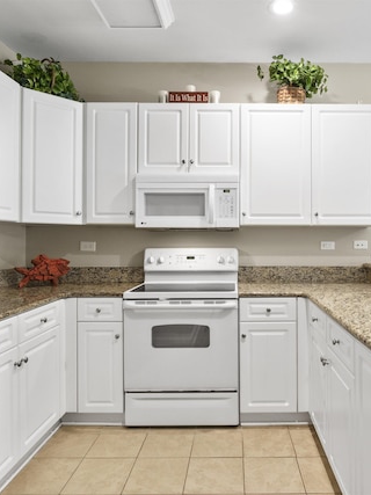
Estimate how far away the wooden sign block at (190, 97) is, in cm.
290.4
